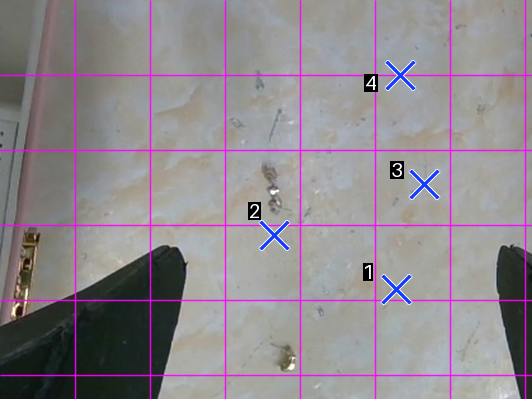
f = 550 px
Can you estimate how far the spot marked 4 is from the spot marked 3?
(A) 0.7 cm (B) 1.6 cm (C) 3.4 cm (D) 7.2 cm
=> (D)
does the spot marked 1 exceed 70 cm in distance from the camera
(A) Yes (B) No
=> (B)
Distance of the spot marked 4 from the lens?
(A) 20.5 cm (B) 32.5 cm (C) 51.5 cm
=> (B)
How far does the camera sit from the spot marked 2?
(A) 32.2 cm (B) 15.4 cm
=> (A)
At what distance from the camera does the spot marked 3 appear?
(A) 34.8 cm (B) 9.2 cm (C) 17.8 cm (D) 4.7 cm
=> (A)
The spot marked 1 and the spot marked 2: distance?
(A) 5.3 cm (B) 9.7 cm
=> (B)
